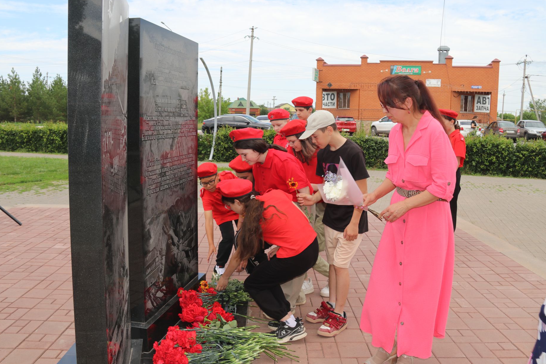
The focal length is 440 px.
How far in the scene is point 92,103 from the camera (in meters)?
1.87

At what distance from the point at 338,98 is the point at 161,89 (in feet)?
119

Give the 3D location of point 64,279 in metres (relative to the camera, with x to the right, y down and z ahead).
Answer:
(-2.13, 1.00, 4.56)

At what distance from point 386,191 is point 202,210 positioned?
5.55 meters

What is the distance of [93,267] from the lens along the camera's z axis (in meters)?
1.98

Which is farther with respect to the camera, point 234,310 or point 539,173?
point 539,173

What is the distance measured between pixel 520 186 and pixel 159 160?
1199 cm

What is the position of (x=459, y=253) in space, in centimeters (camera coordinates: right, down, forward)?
(241, 92, 571)

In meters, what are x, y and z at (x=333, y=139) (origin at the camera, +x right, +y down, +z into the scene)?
(0.48, -0.33, 3.51)

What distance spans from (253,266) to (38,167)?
11.8 meters

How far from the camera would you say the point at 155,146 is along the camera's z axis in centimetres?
298

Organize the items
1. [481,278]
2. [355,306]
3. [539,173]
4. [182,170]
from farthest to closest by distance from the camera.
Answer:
1. [539,173]
2. [481,278]
3. [355,306]
4. [182,170]

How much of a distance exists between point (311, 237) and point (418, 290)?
0.92m

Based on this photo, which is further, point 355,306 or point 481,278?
point 481,278

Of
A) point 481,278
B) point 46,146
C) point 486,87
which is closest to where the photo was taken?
point 481,278

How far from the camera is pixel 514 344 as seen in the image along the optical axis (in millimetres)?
3316

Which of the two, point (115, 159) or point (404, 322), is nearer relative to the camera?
point (115, 159)

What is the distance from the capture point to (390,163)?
2799mm

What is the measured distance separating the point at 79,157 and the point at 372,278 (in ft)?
6.41

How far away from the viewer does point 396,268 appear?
2779 mm

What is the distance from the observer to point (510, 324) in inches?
144

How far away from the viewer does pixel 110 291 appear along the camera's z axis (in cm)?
214

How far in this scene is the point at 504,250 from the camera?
19.1 ft
